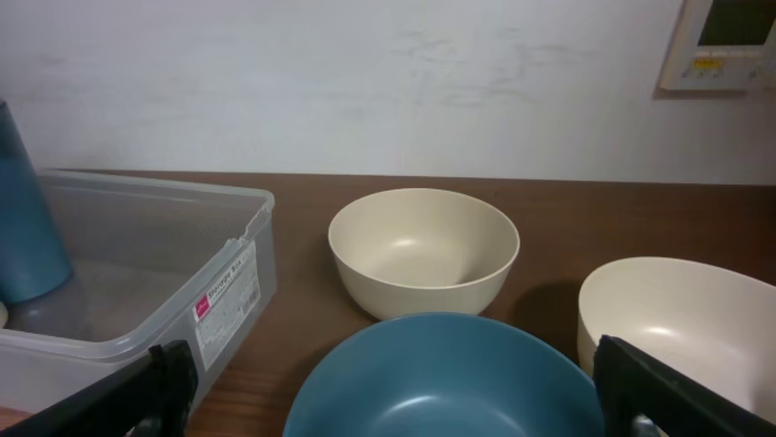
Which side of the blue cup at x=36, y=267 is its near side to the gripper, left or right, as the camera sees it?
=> Right.
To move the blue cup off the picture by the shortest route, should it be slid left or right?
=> Left.
